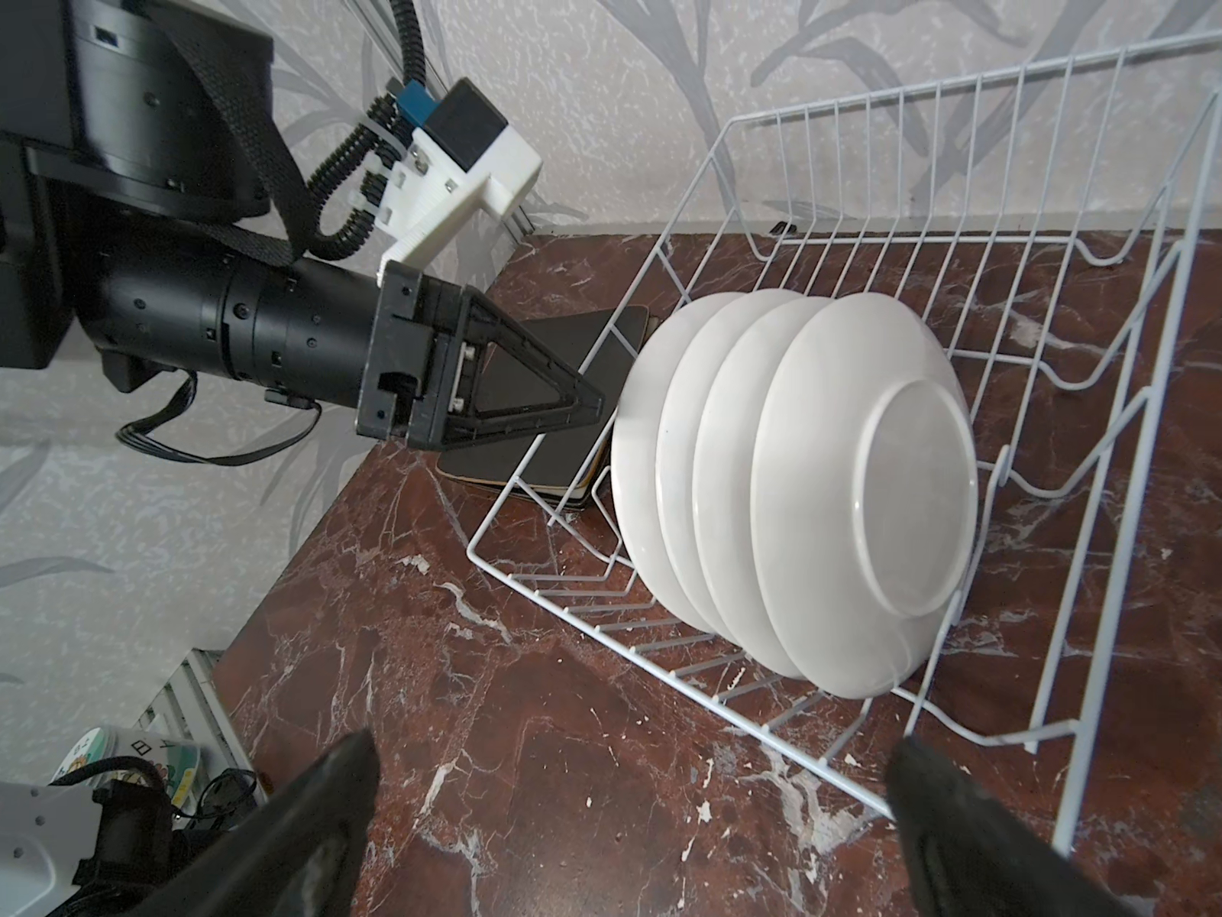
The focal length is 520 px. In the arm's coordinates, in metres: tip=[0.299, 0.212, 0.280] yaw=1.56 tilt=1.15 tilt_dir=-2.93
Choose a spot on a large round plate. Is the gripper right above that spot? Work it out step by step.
Large round plate: pixel (706, 351)
Going straight down, the gripper lands at: (830, 831)
Gap right in the image: about 0.007 m (measured parallel to the ground, though from here the point appears left of the landing spot)
Gap up in the image: about 0.182 m
Image right, in the arm's axes = (cos(yaw), sin(yaw)) = (cos(1.56), sin(1.56)) = (0.011, 1.000)
Image up, in the arm's axes = (-sin(yaw), cos(yaw)) = (-1.000, 0.011)
Move = gap right * image right + gap up * image up = 0.007 * (0.011, 1.000) + 0.182 * (-1.000, 0.011) = (-0.182, 0.009) m
Target = tip + move = (0.299, 0.212) + (-0.182, 0.009) = (0.117, 0.221) m
Distance to move = sqrt((-0.182)^2 + 0.009^2) = 0.182 m
Lined up (within 0.02 m)? 0.182 >= 0.02, so no
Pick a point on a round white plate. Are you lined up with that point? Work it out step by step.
Round white plate: pixel (864, 475)
Going straight down, the gripper lands at: (830, 831)
Gap right in the image: about 0.063 m
Gap up in the image: about 0.117 m
Image right, in the arm's axes = (cos(yaw), sin(yaw)) = (cos(1.56), sin(1.56)) = (0.011, 1.000)
Image up, in the arm's axes = (-sin(yaw), cos(yaw)) = (-1.000, 0.011)
Move = gap right * image right + gap up * image up = 0.063 * (0.011, 1.000) + 0.117 * (-1.000, 0.011) = (-0.116, 0.064) m
Target = tip + move = (0.299, 0.212) + (-0.116, 0.064) = (0.183, 0.276) m
Distance to move = sqrt((-0.116)^2 + 0.064^2) = 0.132 m
Lined up (within 0.02 m)? 0.132 >= 0.02, so no
